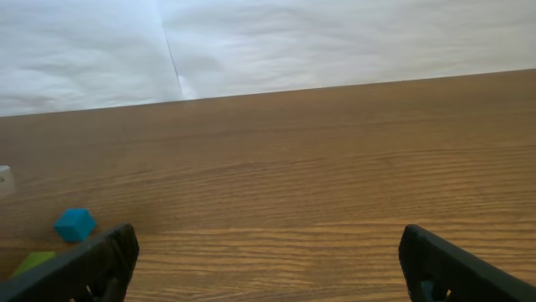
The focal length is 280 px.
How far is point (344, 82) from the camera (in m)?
0.607
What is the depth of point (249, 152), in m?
0.435
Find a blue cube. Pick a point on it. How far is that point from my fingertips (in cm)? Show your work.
Where the fingertips would meet: at (267, 238), depth ≈ 9.9 cm
Blue cube: at (75, 225), depth ≈ 31.3 cm
Forward = object depth - fingertip depth = 31.3 - 9.9 = 21.4 cm
Right of the fingertips ≈ -22.0 cm
Down from the fingertips ≈ 5.2 cm
Total distance = sqrt(forward^2 + right^2 + down^2) = sqrt(21.4^2 + (-22.0)^2 + 5.2^2) = 31.1 cm
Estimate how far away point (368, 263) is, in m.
0.258
